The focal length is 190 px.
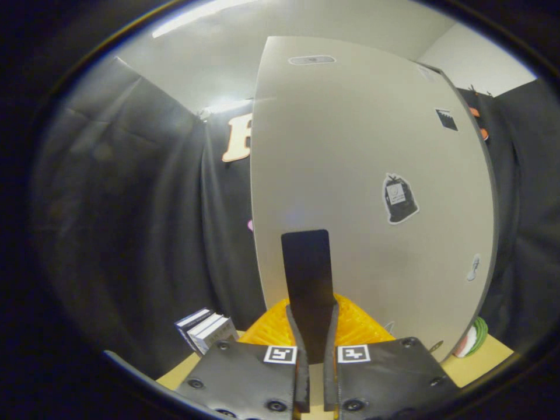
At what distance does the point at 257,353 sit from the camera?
0.201 feet

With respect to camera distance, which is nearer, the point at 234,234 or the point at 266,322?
the point at 266,322

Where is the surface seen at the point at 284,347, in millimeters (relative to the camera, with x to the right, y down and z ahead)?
(-2, 72, 66)

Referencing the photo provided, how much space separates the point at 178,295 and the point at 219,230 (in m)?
0.412

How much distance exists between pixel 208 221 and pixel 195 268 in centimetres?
26.7

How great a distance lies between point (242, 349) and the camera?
64mm

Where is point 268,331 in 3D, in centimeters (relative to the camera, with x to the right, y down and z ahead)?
(-1.0, 7.7, 8.6)

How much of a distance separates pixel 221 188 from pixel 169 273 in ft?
1.674

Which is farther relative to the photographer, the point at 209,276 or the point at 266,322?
the point at 209,276

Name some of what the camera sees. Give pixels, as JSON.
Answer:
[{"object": "flat dark strap-like handle", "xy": [307, 274]}, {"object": "pale cabinet door", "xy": [360, 175]}, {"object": "largest", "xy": [399, 198]}, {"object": "tan floor", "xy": [483, 356]}]

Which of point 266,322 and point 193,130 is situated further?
point 193,130

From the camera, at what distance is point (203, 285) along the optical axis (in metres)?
0.838

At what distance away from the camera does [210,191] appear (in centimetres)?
88.3

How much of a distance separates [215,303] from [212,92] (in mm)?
2116

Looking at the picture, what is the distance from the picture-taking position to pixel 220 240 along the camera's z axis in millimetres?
831

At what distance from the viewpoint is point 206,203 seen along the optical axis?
0.891 metres

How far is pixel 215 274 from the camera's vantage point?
0.818 metres

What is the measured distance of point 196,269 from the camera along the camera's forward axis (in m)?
0.841
